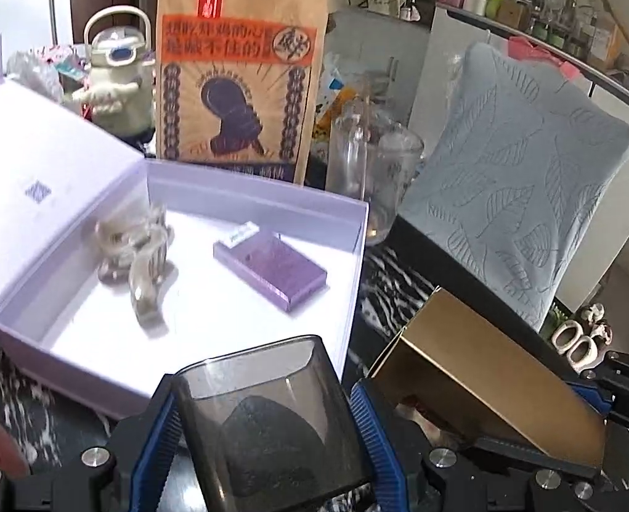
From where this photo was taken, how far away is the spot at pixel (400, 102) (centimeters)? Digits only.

211.7

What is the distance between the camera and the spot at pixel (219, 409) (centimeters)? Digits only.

8.2

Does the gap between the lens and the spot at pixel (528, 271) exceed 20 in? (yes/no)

Yes.

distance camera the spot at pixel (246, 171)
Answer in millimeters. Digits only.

374

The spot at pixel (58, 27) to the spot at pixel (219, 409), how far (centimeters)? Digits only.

105.6

